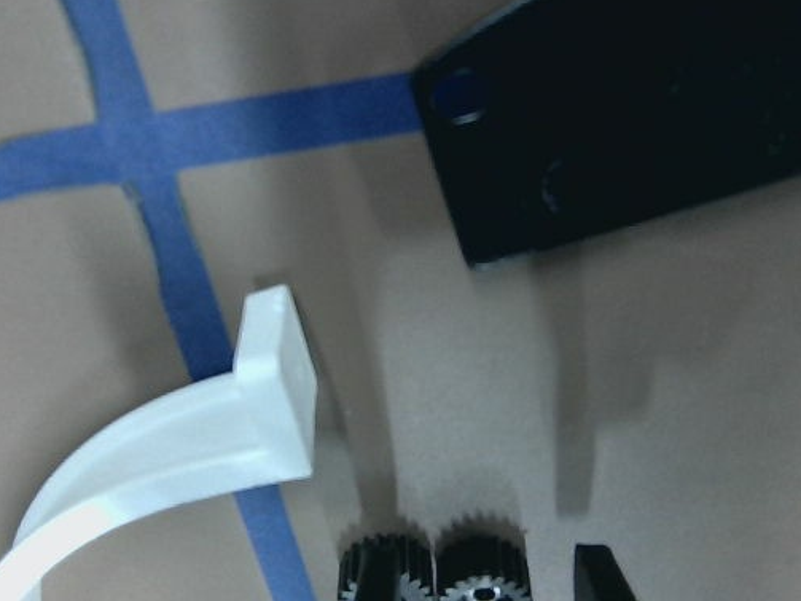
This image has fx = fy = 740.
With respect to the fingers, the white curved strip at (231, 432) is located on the left.
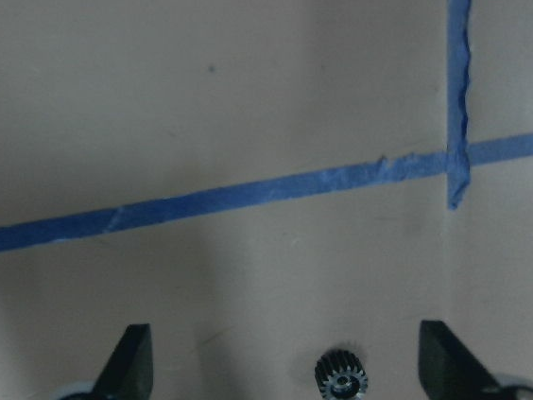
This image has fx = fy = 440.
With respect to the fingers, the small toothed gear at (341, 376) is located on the right.
